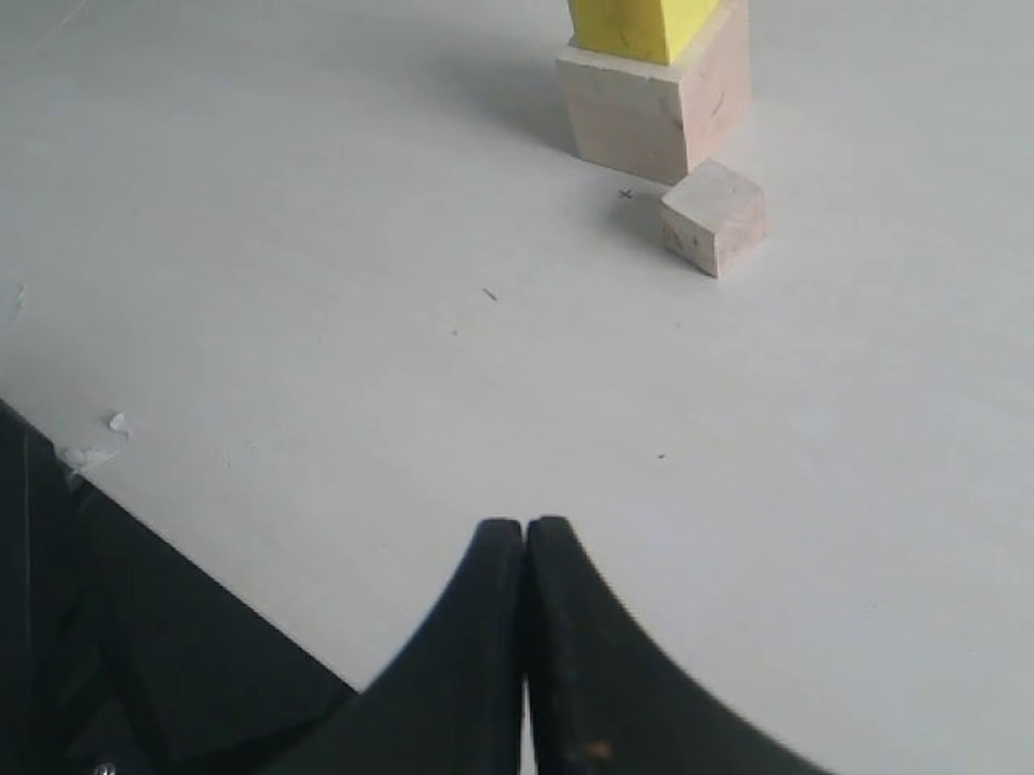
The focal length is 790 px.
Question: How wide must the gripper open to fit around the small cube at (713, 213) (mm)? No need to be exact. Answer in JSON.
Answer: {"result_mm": 54}

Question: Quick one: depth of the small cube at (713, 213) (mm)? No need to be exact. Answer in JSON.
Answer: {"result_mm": 418}

